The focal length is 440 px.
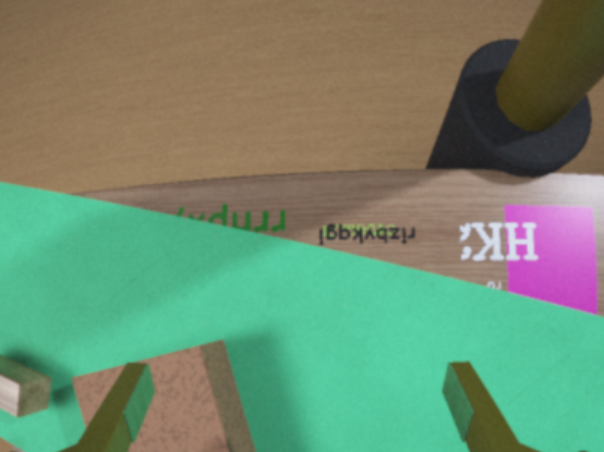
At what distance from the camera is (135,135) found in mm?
1176

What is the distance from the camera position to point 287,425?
0.815ft

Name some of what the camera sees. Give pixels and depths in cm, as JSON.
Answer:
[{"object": "block", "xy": [8, 385], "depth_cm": 24.5}]

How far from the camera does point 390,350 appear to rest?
24.7 cm

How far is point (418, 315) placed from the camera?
24.8 cm

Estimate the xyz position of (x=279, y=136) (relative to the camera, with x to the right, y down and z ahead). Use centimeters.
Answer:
(-5.6, -22.6, 110.4)

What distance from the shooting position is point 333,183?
0.888ft

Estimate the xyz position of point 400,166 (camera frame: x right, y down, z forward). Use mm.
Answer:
(237, -145, 1044)

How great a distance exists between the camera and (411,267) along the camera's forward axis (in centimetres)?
25.5

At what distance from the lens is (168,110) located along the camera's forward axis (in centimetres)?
117.1

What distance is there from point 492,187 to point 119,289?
9.89 inches

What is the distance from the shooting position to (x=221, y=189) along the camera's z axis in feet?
0.924
